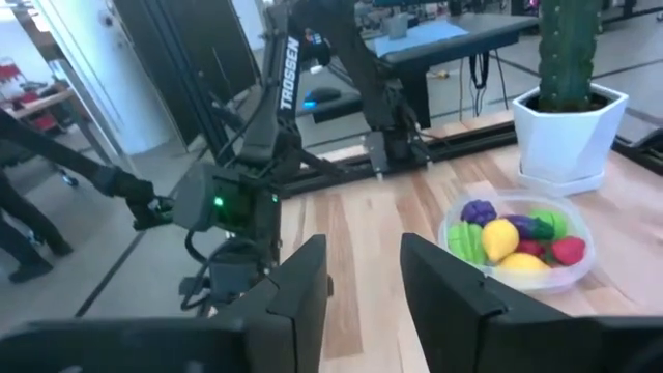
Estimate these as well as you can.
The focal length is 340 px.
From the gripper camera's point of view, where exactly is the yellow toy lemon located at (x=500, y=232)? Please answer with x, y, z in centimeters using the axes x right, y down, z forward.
(20.6, 5.5, 41.0)
